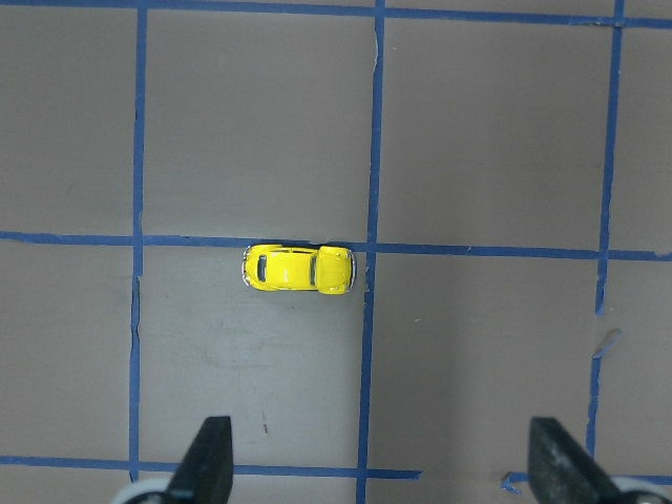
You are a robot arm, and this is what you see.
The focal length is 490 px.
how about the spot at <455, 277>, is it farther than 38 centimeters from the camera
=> Yes.
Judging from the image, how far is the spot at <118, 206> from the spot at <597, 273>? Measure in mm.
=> Estimated: 502 millimeters.
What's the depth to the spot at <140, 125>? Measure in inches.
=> Estimated at 19.6 inches.
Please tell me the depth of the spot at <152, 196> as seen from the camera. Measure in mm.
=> 502 millimeters.
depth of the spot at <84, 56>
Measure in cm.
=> Its depth is about 49.4 centimeters.
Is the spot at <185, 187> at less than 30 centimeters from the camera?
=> No.
